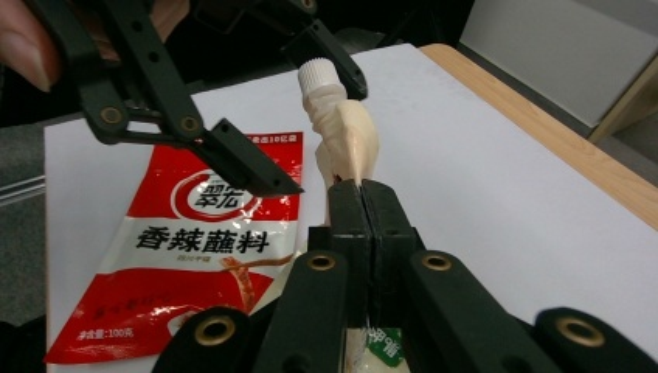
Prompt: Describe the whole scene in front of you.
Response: Your black jaws are closed on a soft, pale pouch with a ribbed white cap, above a white surface with a wooden edge showing on the right. A red and white packet with Chinese writing lies to the left. Another black jointed mechanism reaches in from the top left, where part of a person's hand is also visible.

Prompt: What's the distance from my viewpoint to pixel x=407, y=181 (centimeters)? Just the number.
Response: 35

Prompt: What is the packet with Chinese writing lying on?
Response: A flat white surface

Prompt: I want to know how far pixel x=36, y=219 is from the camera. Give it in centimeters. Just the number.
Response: 103

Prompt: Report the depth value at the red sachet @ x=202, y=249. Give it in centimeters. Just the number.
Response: 28

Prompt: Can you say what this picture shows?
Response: Black gripper jaws are holding a cream-coloured pouch with a white cap, beside a red and white packet on a white surface.

